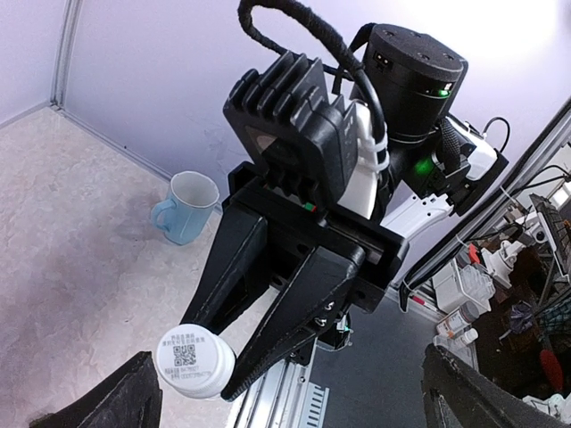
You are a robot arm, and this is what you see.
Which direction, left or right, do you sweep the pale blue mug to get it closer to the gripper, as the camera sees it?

Right

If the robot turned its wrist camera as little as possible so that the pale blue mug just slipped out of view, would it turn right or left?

Right

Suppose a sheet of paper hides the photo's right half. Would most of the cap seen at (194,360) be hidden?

No

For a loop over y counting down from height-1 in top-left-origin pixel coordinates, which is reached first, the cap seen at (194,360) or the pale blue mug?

The cap

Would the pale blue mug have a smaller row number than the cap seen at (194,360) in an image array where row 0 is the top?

Yes

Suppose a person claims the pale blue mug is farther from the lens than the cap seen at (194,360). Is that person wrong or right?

Right

